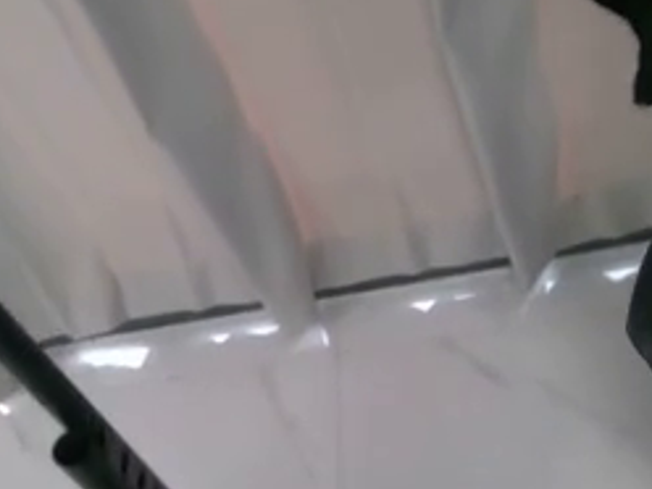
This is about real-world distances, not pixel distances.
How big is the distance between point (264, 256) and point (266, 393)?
0.760ft

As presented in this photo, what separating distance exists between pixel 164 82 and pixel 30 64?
0.182m

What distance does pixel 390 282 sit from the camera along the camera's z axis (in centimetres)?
144.9

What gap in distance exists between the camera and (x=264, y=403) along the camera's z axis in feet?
4.526

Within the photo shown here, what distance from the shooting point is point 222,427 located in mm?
1369

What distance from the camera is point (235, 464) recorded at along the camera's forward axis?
1.319m

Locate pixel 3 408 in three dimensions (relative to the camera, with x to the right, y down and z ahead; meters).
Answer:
(-0.591, 0.302, 1.493)

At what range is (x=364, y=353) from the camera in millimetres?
1395

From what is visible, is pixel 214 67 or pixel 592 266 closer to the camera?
pixel 214 67

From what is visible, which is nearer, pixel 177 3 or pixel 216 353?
pixel 177 3

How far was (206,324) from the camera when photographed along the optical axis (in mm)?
1495

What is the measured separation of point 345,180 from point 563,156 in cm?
32.2

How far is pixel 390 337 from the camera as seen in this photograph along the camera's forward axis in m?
1.400

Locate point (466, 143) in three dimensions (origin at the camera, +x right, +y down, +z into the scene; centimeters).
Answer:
(20.1, -14.5, 127.5)

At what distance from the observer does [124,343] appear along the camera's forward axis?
4.988 ft

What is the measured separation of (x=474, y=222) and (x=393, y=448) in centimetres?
38.0

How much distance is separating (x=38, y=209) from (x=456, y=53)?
0.691 metres

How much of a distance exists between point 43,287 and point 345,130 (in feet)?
2.016

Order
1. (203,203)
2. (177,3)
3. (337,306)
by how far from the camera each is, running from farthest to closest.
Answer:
(337,306) → (203,203) → (177,3)

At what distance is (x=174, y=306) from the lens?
150.1 centimetres

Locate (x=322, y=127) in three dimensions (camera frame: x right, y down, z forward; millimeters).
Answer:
(-9, -170, 1266)

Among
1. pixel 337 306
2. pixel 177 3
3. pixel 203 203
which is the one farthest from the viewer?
pixel 337 306
